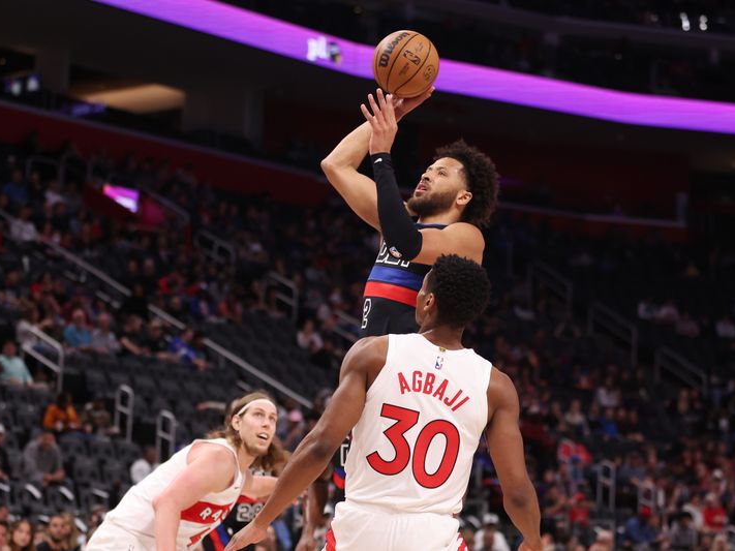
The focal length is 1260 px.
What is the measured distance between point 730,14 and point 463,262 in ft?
95.7

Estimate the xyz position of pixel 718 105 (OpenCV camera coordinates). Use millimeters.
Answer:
(8513, -4106, 30361)

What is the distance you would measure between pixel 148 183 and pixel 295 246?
2.93 meters

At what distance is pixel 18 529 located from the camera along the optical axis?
9.36 m

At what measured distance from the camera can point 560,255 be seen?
29.5 meters

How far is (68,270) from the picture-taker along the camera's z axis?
17.2 meters

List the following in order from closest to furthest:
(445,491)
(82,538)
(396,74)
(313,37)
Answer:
1. (445,491)
2. (396,74)
3. (82,538)
4. (313,37)

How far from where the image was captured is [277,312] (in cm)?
2010

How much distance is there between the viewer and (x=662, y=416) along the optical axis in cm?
2344

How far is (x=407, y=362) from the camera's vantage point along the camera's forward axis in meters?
4.68

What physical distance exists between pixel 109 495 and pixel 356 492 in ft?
26.8

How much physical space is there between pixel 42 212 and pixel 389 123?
45.2 ft

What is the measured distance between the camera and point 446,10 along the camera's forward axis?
96.3 feet

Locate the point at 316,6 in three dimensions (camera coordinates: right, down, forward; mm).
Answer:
(-1062, -5634, 26319)

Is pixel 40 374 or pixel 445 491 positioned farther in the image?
pixel 40 374

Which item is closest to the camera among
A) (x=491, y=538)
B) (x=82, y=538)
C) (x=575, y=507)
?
(x=82, y=538)

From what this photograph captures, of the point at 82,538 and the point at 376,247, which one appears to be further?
the point at 376,247

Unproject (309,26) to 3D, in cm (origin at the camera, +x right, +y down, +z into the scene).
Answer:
(-119, -514, 2590)

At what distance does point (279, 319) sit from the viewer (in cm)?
1993

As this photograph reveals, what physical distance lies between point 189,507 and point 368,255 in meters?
18.5

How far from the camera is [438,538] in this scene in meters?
4.65

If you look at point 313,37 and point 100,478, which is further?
point 313,37

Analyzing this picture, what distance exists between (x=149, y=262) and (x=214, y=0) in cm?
781
